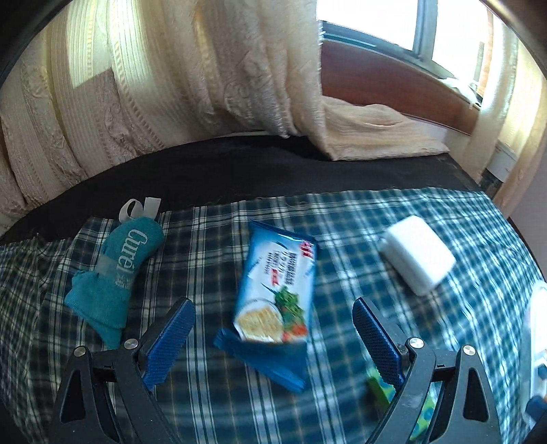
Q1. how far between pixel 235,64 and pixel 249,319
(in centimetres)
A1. approximately 19.9 centimetres

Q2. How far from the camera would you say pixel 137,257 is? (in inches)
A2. approximately 5.0 inches

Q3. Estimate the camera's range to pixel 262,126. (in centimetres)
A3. approximately 21.6 centimetres

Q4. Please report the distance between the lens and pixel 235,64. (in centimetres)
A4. approximately 13.2 centimetres

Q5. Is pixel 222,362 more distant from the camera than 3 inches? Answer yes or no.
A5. yes

